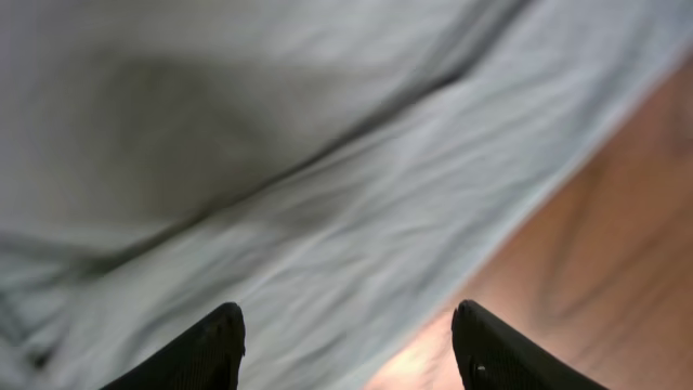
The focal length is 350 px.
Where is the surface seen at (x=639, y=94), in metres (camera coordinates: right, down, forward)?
(0.181, -0.063, 0.217)

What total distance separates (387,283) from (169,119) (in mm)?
148

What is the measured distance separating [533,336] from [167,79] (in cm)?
25.4

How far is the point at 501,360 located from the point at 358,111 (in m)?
0.15

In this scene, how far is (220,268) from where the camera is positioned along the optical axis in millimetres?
189

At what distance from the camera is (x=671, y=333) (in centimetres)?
22.0

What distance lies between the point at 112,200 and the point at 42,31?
93 mm

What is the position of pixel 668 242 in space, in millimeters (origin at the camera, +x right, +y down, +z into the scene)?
(201, 29, 220)

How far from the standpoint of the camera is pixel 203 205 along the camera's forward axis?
0.19 metres

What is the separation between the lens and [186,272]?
0.19 metres

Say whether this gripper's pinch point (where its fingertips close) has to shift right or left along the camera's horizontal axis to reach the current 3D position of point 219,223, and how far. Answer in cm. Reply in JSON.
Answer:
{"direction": "left", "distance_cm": 6.9}

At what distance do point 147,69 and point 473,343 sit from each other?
0.20 m

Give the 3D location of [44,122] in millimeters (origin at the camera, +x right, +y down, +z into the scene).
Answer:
(-157, -37, 179)

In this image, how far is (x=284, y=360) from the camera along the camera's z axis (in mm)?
193

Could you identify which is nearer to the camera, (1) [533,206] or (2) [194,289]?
(2) [194,289]

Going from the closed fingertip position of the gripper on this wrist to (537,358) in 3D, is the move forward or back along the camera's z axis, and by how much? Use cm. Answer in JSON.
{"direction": "back", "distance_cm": 3.2}

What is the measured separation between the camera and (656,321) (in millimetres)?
219

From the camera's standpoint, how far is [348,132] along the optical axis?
0.644ft

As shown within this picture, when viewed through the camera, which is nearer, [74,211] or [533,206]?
[74,211]

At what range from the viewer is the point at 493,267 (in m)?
0.21

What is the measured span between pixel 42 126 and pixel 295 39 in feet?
0.45

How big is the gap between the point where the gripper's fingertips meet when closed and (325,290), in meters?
0.10

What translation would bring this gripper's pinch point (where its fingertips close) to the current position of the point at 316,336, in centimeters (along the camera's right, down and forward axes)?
(-1.7, 4.4, 9.9)

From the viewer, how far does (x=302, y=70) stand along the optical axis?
193 mm
